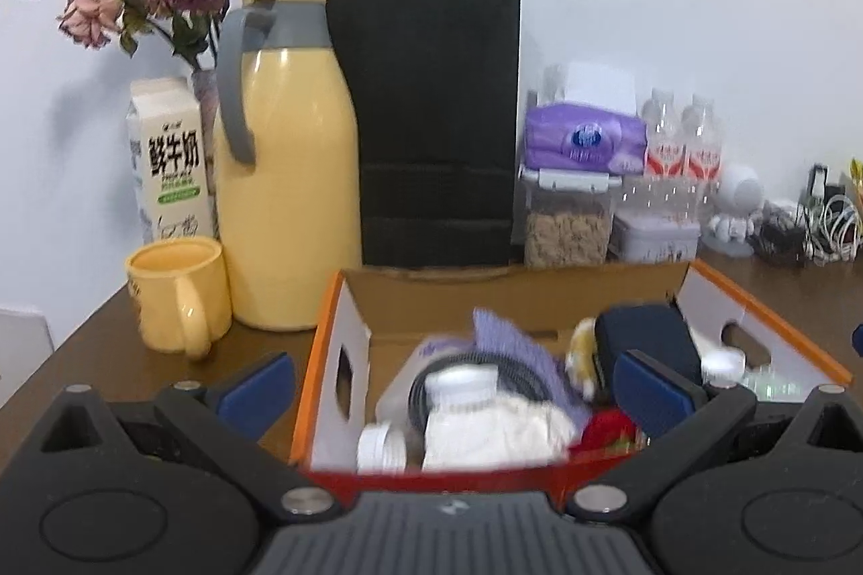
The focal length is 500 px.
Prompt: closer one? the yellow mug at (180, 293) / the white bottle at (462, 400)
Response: The white bottle

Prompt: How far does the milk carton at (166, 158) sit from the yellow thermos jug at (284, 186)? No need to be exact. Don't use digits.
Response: One hundred seventy-five millimetres

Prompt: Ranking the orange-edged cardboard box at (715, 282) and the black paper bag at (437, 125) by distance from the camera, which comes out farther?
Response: The black paper bag

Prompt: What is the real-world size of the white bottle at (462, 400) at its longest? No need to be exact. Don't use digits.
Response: Forty-two millimetres

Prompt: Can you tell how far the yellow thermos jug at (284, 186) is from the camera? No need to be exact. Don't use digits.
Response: Four hundred four millimetres

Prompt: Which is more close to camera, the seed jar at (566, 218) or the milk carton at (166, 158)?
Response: The milk carton

